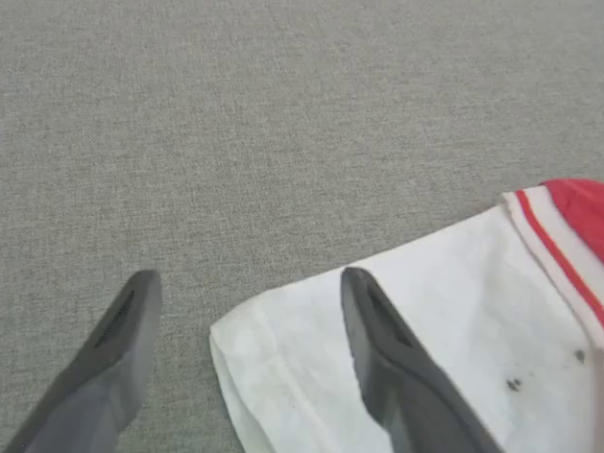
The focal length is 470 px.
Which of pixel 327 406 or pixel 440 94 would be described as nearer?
pixel 327 406

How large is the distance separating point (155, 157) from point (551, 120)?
18.7 cm

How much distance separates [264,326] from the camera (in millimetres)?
158

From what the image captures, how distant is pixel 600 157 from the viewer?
9.23 inches

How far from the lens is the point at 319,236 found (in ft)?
0.600

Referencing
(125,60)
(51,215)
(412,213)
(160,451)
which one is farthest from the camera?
(125,60)

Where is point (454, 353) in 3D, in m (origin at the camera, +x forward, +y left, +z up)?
(0.165, -0.050, -0.043)

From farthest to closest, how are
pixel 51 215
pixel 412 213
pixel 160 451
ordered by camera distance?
1. pixel 412 213
2. pixel 51 215
3. pixel 160 451

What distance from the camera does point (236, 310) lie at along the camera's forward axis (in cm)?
16.0

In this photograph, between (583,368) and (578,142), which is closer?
(583,368)

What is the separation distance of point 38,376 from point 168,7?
0.203m

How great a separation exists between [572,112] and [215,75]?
17.4 centimetres

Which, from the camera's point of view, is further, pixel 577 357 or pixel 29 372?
pixel 577 357

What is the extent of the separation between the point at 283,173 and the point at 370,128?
0.049 meters

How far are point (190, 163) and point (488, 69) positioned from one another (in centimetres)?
16.3

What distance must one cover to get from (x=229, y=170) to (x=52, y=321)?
0.295 feet

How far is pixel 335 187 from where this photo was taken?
19.8 cm

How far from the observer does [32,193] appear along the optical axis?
172mm

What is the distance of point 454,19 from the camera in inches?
11.10

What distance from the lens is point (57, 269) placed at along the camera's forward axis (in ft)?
0.515

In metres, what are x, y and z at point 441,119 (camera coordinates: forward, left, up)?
(0.232, -0.063, 0.049)

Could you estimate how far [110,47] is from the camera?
0.226 meters

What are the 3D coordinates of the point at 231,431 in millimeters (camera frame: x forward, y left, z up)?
(140, 21, -63)
